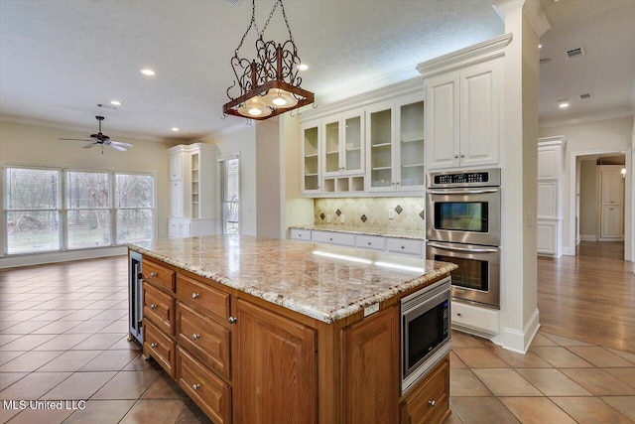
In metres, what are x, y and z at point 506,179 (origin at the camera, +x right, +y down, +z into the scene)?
(1.55, -0.27, 2.57)

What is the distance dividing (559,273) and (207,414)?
225 inches

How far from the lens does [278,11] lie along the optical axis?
2.64m

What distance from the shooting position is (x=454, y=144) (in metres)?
2.87

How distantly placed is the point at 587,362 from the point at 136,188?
27.2 ft

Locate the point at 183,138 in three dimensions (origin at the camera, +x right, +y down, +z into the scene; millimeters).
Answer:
(-3360, -1835, 7836)

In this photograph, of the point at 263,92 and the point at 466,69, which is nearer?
the point at 263,92

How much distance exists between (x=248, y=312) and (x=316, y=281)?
1.06ft

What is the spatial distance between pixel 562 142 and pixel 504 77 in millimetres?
4866

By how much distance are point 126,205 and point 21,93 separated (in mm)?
3104

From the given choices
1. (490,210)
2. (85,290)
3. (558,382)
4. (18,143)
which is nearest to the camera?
(558,382)

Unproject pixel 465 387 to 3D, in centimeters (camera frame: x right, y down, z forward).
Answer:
(99, 118, 210)

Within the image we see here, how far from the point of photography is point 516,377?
2.21 meters

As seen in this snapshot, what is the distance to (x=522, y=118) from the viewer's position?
2.50 m

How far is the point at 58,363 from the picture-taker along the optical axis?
2.47 m

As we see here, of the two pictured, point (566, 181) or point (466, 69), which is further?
point (566, 181)

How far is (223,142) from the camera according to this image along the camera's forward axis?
703cm

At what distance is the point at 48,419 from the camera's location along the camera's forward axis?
1.85m

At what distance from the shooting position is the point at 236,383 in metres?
1.45

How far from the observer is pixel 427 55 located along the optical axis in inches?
137

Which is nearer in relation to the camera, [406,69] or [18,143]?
[406,69]

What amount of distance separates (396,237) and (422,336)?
198cm

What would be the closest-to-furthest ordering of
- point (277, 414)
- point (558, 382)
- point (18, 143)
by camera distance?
point (277, 414) < point (558, 382) < point (18, 143)
